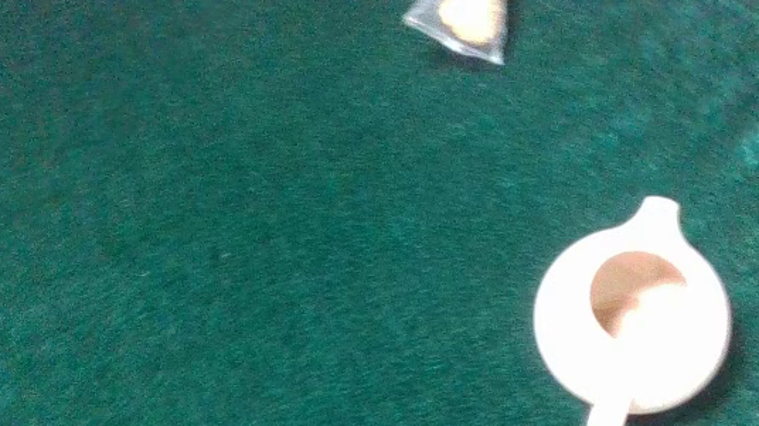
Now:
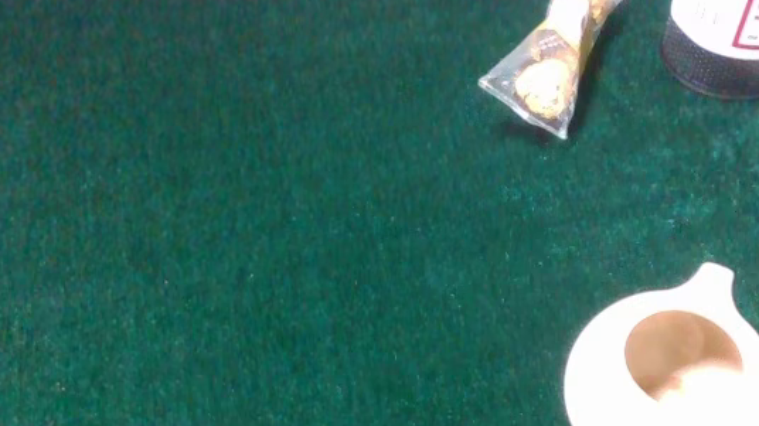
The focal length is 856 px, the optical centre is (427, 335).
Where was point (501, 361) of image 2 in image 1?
[474, 304]
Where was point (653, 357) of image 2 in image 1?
[612, 287]
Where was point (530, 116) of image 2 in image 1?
[461, 46]
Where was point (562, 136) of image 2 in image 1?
[496, 61]
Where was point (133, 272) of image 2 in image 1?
[111, 268]
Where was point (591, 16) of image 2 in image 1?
out of view
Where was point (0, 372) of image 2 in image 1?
[12, 387]
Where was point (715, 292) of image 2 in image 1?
[662, 224]
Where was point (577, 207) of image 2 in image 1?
[522, 134]
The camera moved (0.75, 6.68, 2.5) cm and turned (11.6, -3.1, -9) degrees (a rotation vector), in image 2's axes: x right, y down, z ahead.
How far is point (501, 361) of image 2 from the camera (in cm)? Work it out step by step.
In image 1: (474, 304)
Lens distortion: small
With the camera's turn undone = (474, 304) rotated by (-11.6, 3.1, 9) degrees = (512, 490)
Shift in y = 490 − 361 = 129 px
Pixels from centre = 490 − 335 = 155 px
Depth = (focal length × move down − pixels from centre × move ahead) ÷ shift = (856 × 6.68 − 155 × 2.5) ÷ 129 = (5718.08 − 387.5) ÷ 129 = 5330.58 ÷ 129 = 41.3 cm
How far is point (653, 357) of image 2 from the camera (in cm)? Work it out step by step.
In image 1: (612, 287)
Lens distortion: small
With the camera's turn undone = (612, 287) rotated by (-11.6, 3.1, 9) degrees = (655, 495)
Shift in y = 495 − 357 = 138 px
Pixels from centre = 495 − 335 = 160 px
Depth = (focal length × move down − pixels from centre × move ahead) ÷ shift = (856 × 6.68 − 160 × 2.5) ÷ 138 = (5718.08 − 400) ÷ 138 = 5318.08 ÷ 138 = 38.5 cm
